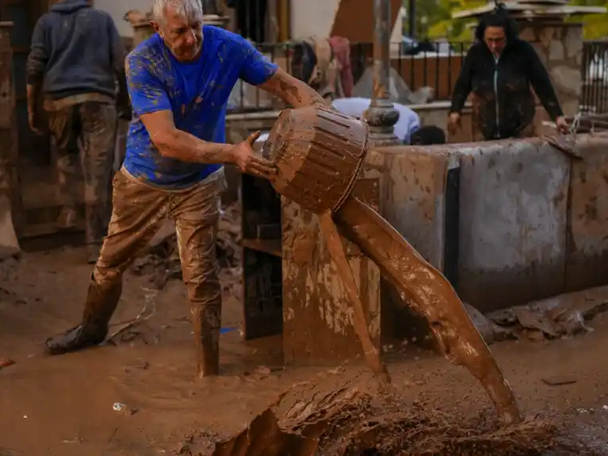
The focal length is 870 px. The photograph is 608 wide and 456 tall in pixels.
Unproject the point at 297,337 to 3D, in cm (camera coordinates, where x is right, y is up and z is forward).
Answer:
(-3, -56, 444)

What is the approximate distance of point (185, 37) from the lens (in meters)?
3.67

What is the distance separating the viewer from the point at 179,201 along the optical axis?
4.13 metres

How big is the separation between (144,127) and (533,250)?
2.48 meters

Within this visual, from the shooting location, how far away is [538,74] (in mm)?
6145

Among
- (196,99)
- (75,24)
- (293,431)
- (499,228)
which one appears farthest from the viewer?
(75,24)

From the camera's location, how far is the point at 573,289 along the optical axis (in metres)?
5.51

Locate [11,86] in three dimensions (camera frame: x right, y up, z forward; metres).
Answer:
(-2.32, 1.13, 6.79)

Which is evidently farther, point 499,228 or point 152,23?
point 499,228

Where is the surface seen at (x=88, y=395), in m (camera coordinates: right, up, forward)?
(-1.02, -0.79, 4.07)

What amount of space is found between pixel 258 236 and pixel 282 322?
582mm

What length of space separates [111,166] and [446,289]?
4.15 m

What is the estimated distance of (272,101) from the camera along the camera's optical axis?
29.6 ft

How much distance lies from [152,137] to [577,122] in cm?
321

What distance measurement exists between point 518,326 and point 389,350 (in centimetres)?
83

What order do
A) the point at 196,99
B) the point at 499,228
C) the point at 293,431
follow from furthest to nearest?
1. the point at 499,228
2. the point at 196,99
3. the point at 293,431

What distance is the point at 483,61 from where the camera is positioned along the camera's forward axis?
6359mm

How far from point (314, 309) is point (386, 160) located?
36.5 inches

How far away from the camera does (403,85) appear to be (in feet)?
33.7

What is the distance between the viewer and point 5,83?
6.74 metres

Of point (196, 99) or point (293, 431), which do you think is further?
point (196, 99)

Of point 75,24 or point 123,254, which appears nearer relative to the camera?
point 123,254

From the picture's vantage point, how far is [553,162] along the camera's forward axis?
5213mm
